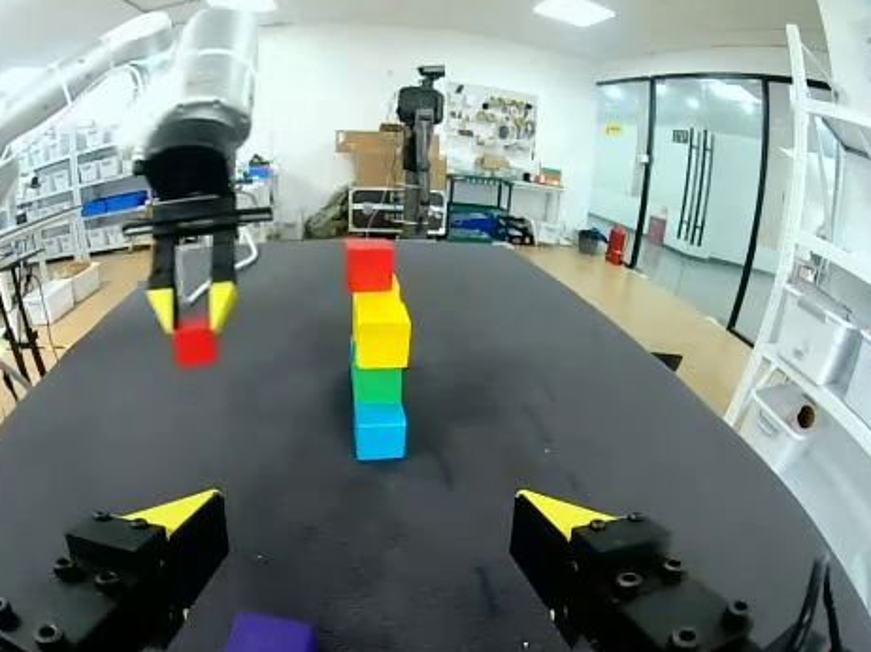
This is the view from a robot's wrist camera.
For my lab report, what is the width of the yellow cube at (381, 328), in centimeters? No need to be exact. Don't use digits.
Three centimetres.
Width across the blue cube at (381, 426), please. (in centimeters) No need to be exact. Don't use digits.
Three centimetres.
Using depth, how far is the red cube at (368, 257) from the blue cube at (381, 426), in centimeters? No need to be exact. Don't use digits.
Eleven centimetres.
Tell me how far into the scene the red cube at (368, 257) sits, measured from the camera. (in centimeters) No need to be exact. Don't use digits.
Twenty-five centimetres.
